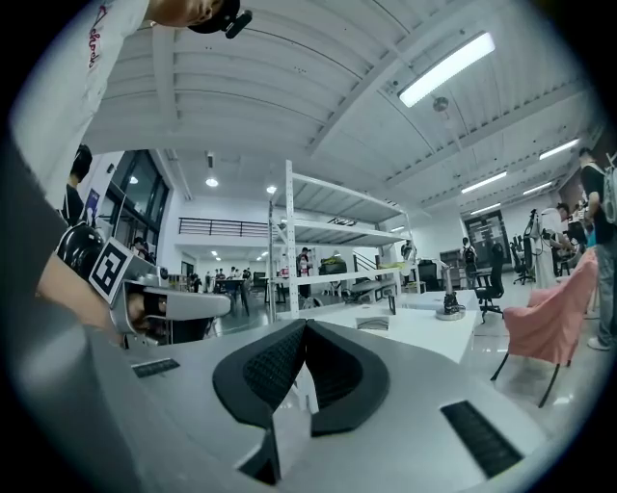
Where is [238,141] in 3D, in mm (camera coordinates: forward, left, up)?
(1600, 941, 1413)

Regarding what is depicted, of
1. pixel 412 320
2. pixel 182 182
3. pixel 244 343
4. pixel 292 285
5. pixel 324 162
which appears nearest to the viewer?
pixel 244 343

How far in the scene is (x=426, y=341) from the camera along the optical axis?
0.378 meters

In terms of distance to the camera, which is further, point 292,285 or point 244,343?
point 292,285

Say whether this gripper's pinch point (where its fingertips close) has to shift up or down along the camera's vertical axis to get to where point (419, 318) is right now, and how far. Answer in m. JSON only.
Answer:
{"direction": "down", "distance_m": 0.322}

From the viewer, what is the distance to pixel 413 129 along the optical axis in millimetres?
1503

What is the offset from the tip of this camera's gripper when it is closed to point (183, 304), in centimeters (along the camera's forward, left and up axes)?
(1.5, 12.7, -1.1)

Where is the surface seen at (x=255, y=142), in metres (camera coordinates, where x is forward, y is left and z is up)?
(1.696, 0.723, 1.418)

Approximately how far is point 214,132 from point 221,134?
0.314ft

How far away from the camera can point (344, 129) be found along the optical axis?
165.7cm

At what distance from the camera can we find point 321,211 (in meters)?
1.877

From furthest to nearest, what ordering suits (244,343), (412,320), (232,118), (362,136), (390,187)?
(390,187) > (362,136) > (232,118) > (412,320) > (244,343)

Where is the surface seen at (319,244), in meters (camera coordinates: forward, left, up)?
(1.791, -0.138, 0.019)

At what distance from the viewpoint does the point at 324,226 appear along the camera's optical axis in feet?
3.730

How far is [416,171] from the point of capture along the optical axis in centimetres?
219.9

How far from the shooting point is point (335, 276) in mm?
1091

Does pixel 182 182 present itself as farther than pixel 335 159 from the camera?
Yes

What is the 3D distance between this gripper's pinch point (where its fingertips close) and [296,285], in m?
0.850

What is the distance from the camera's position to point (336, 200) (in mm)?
1606

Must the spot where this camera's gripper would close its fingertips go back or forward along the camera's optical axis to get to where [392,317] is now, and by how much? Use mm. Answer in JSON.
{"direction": "forward", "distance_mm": 587}

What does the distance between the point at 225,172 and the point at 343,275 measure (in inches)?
221.18

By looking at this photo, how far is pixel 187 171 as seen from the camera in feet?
13.515

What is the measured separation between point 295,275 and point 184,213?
7.318 metres

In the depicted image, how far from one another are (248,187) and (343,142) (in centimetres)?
491.6

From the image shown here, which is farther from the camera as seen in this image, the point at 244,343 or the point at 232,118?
the point at 232,118

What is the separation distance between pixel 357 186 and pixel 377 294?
220.3 centimetres

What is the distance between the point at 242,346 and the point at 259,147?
2.295 meters
